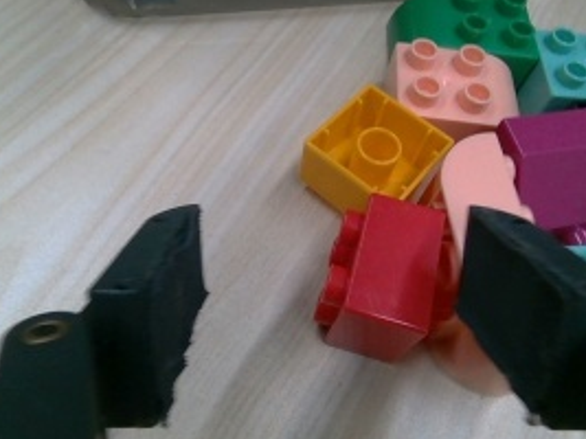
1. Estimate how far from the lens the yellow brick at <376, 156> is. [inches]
The yellow brick at <376, 156> lies at roughly 6 inches from the camera.
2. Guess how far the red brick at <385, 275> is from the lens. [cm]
Measured from the camera, the red brick at <385, 275> is 11 centimetres away.
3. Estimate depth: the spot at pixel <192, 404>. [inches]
The camera is separated from the spot at pixel <192, 404> by 5 inches.
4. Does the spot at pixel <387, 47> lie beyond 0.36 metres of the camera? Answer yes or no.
No.
